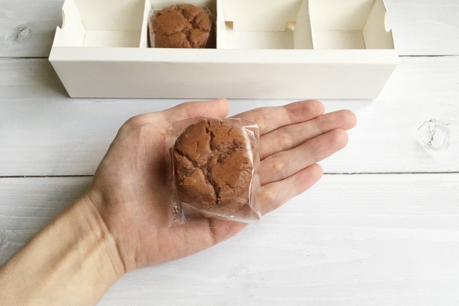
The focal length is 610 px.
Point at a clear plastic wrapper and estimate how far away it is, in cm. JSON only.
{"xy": [213, 169], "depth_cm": 37.4}
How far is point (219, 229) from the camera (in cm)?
40.9
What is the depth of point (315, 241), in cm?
42.7
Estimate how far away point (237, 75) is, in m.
0.444
